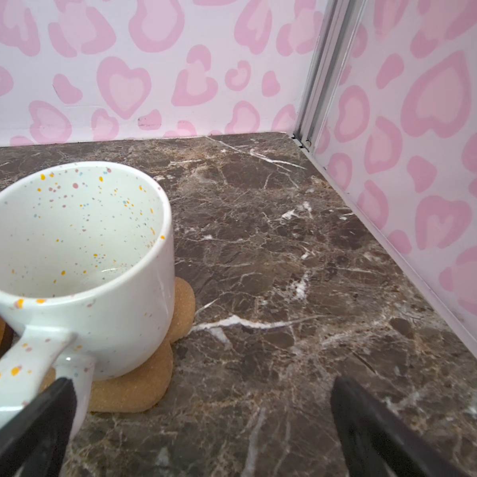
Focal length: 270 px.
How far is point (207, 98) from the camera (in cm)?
41.4
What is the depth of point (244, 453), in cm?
15.1
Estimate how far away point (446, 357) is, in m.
0.193
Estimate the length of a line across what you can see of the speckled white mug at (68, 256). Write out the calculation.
Real size ≈ 12.1 cm
Edges: (61, 165), (81, 425)
Apparent size = √((81 - 61)² + (425 - 165)²) = 261 px
